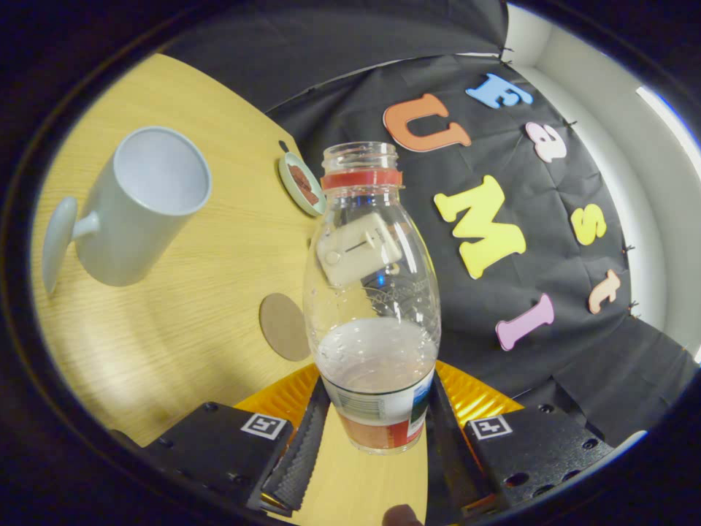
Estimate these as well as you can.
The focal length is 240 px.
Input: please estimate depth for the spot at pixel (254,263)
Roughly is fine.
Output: 33 centimeters.
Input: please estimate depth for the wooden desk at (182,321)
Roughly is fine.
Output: 18 centimeters.
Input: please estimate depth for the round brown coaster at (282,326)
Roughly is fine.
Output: 31 centimeters.
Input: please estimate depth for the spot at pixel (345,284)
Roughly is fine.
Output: 9 centimeters.
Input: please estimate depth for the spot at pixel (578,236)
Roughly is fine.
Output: 70 centimeters.
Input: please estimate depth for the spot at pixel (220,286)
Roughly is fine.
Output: 25 centimeters.
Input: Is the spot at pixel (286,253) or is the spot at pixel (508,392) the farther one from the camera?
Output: The spot at pixel (508,392).
